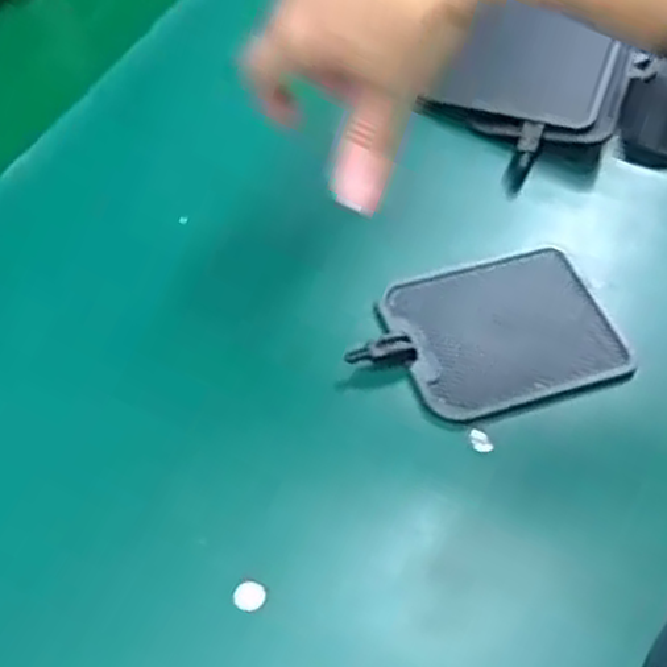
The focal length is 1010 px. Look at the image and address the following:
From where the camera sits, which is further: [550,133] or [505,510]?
[550,133]

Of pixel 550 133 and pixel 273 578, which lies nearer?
pixel 273 578

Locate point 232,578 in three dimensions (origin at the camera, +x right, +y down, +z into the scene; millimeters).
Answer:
(-46, 112, 461)

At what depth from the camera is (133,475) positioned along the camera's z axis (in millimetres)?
480

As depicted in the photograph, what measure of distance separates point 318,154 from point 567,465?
0.630 feet

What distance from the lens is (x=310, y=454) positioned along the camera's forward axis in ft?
1.587

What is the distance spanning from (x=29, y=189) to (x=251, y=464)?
0.565ft

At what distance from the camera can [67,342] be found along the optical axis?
1.620 ft

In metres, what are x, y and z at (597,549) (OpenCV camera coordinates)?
(0.119, 0.097, 0.451)

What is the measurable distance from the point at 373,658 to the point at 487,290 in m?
0.173

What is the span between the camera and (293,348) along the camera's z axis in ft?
1.629

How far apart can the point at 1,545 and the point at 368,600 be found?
166 millimetres

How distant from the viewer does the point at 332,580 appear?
1.513ft

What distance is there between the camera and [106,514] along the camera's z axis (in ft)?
1.545

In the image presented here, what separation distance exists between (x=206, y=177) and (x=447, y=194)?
120 mm

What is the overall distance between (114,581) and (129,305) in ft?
0.436

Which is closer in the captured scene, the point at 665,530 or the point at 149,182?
the point at 665,530

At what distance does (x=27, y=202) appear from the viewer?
0.497 m

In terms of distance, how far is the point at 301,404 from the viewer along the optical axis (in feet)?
1.612

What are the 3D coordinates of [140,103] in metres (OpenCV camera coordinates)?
(-0.095, -0.113, 0.501)

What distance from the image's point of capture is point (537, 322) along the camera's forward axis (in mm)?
455
